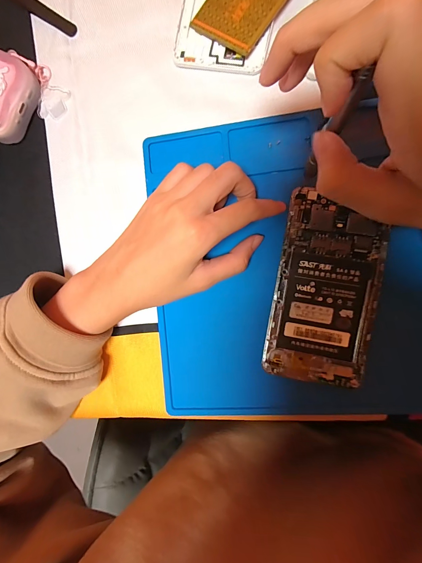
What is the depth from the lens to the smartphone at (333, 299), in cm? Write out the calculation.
Edges: (339, 204), (309, 381)
Physical span across the view: about 13.2 cm
Span in pixels = sqrt((339 - 309)^2 + (381 - 204)^2) = 180 px
Focal length: about 270 px
Depth = focal length * physical span / span in pixels = 270 * 13.2 / 180 = 19.8 cm
